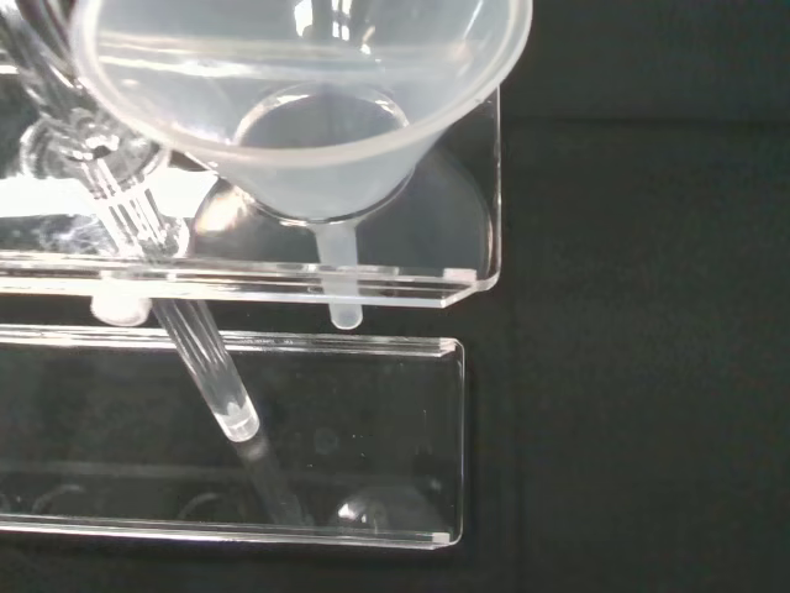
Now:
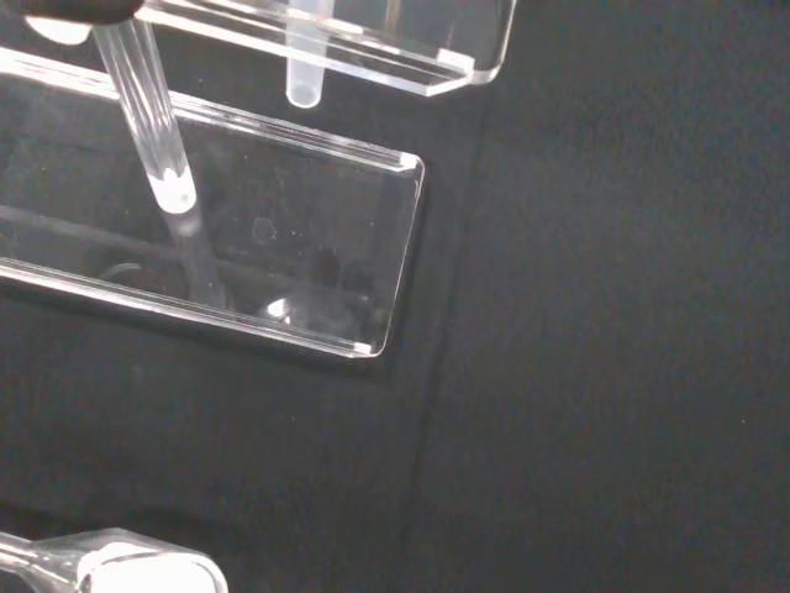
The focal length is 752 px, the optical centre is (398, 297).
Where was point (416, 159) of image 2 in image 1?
[454, 342]
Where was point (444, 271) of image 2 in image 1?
[505, 442]
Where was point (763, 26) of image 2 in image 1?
[749, 151]
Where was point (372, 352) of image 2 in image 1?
[451, 540]
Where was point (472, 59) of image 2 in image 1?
[473, 271]
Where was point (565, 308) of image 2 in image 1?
[633, 455]
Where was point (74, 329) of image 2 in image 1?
[164, 574]
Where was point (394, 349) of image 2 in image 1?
[472, 531]
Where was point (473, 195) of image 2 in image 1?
[515, 363]
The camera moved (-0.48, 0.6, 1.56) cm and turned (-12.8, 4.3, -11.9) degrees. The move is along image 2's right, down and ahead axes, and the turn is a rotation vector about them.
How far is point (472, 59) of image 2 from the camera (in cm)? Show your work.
In image 1: (473, 271)
Lens distortion: small
Corrected for the turn = (473, 271) rotated by (12.8, -4.3, 11.9) degrees = (440, 111)
Parallax in y = 111 - 59 = 52 px
Pixels from centre = 111 - 297 = -186 px
Depth = (focal length × move down - pixels from centre × move ahead) / parallax = (752 × 0.6 - (-186) × 1.56) / 52 = (451.2 - (-290.16)) / 52 = 741.36 / 52 = 14.3 cm
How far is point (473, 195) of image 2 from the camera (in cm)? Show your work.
In image 1: (515, 363)
Lens distortion: small
Corrected for the turn = (515, 363) rotated by (12.8, -4.3, 11.9) degrees = (460, 212)
Parallax in y = 212 - 195 = 17 px
Pixels from centre = 212 - 297 = -85 px
Depth = (focal length × move down - pixels from centre × move ahead) / parallax = (752 × 0.6 - (-85) × 1.56) / 17 = (451.2 - (-132.6)) / 17 = 583.8 / 17 = 34.3 cm
